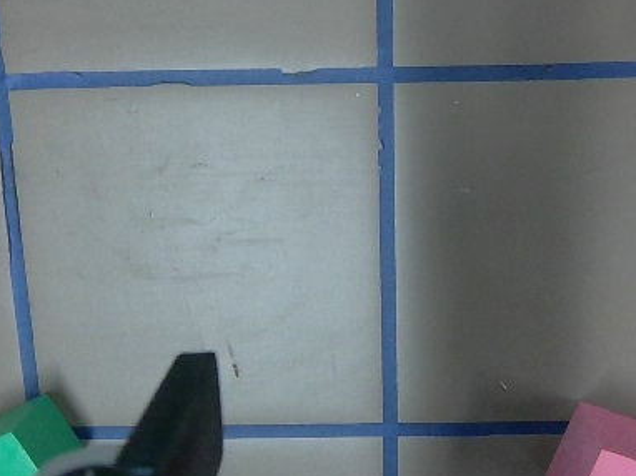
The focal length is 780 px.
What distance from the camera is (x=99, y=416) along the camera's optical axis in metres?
0.548

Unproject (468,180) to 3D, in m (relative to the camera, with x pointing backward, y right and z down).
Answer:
(-0.479, 0.094, -0.036)

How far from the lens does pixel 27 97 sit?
0.494 metres

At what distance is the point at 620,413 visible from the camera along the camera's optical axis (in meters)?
0.510

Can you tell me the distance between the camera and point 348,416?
1.738 feet

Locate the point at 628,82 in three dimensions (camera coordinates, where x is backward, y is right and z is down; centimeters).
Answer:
(-45.3, 18.8, -9.4)

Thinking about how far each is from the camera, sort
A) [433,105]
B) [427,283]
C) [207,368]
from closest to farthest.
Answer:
[207,368]
[433,105]
[427,283]

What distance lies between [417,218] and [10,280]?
26.5 centimetres

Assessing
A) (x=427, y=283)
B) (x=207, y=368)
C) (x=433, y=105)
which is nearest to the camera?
(x=207, y=368)

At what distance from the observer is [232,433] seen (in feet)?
1.775

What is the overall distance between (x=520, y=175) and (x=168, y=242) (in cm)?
22.6

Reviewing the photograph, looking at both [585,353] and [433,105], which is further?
[585,353]

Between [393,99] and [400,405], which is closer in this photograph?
[393,99]

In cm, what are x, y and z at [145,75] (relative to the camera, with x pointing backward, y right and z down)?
(-48.3, -10.5, -10.0)

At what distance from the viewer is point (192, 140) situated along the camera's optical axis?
49.1 cm

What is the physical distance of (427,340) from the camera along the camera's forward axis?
0.510 meters

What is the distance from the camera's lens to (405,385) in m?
0.520

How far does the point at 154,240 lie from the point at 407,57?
198 millimetres

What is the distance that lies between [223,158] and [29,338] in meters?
0.179

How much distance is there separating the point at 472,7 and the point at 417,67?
48mm

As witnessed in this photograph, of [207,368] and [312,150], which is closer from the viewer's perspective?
[207,368]

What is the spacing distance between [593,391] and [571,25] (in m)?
0.239

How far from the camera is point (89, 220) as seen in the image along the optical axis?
20.13 inches
